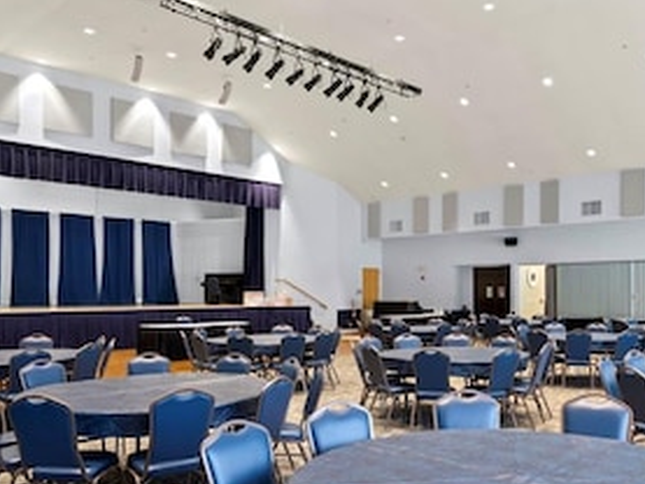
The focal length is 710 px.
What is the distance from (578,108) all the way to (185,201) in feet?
40.0

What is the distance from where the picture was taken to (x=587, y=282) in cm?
1811

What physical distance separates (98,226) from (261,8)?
964 cm

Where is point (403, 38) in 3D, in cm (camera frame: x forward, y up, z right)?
(1305, 364, 154)

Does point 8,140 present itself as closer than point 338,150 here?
Yes

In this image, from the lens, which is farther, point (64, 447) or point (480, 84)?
point (480, 84)

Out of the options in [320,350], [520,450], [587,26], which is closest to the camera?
[520,450]

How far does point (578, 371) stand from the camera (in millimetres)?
12431

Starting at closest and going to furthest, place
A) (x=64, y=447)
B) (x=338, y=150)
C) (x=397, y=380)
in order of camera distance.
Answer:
(x=64, y=447) → (x=397, y=380) → (x=338, y=150)

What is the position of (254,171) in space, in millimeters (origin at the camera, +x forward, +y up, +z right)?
(20434, 1922, -1785)

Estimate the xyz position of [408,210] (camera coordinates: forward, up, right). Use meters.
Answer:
(21.53, 0.91, 2.71)

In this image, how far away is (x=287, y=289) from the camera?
21.2 metres

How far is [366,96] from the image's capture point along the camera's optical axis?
1471 centimetres

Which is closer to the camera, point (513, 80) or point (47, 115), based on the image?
point (513, 80)

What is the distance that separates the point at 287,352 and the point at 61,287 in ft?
37.5

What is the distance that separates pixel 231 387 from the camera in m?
5.27

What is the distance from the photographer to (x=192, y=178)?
62.9 ft

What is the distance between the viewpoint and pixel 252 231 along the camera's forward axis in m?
20.8

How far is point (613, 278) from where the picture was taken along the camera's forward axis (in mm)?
17547

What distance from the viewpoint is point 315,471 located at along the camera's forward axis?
2690 millimetres

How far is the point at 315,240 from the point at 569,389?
12507mm

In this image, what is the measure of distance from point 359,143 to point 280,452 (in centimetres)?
1300

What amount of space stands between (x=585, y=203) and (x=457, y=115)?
163 inches
